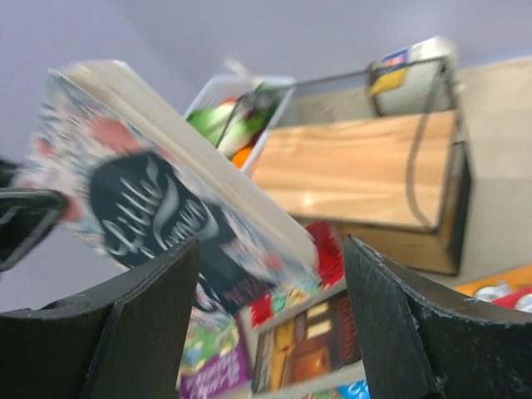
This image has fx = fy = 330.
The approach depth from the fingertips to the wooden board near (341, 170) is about 23.0cm.
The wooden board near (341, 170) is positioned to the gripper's right.
